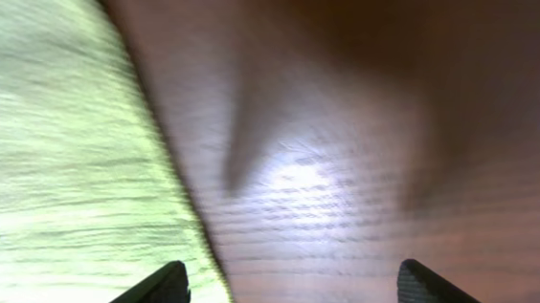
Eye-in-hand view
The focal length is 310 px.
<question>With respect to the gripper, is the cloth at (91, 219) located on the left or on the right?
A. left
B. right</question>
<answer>A</answer>
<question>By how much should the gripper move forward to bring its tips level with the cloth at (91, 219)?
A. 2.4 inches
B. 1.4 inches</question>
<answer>B</answer>
